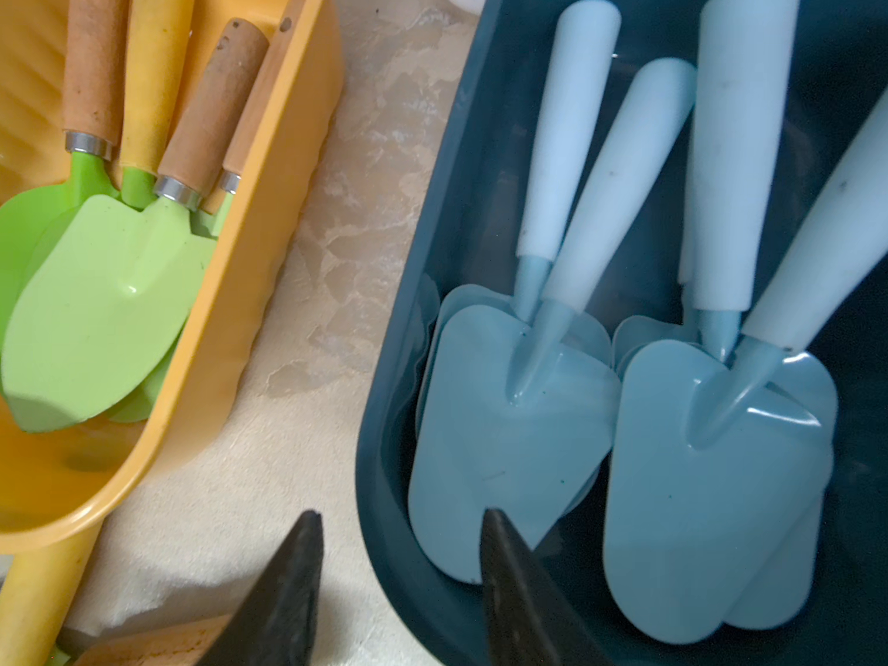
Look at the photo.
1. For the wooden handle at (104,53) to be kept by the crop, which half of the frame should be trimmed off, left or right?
right
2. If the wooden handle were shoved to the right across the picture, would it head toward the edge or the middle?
the middle
